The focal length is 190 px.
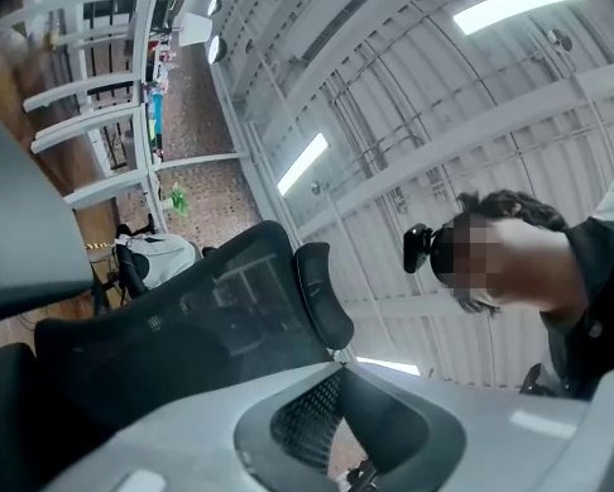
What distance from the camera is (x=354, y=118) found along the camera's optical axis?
2101mm

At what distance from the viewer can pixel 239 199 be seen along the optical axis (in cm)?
327.3

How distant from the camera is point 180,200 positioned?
118.9 cm

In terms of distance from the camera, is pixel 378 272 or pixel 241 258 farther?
pixel 378 272

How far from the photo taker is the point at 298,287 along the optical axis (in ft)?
1.622

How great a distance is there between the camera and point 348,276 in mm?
3012

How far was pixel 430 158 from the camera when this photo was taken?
136.5 cm

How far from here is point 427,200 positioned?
175.1cm

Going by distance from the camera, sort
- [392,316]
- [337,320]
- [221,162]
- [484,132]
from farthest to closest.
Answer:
[221,162] > [392,316] > [484,132] > [337,320]

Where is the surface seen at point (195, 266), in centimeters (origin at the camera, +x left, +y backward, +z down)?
(19.8, -31.9, 3.2)

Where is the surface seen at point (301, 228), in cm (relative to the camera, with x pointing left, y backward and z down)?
(9.3, -304.5, -28.2)

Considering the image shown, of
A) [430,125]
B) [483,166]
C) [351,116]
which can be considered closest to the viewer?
[483,166]

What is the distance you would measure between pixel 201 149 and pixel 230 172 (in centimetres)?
71.2

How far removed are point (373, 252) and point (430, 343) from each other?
155.7 cm

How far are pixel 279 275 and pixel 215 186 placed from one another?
3.237m

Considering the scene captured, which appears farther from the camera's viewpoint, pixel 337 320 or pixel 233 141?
pixel 233 141

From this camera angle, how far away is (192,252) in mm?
1183

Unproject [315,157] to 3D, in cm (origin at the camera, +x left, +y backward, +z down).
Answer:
(-7.3, -205.2, -98.9)

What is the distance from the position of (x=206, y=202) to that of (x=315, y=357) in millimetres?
3151

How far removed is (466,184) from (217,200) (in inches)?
133.83

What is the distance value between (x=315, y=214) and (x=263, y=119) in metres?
2.138

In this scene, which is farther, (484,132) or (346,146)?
(346,146)

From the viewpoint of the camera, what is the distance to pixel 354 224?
261.5 cm
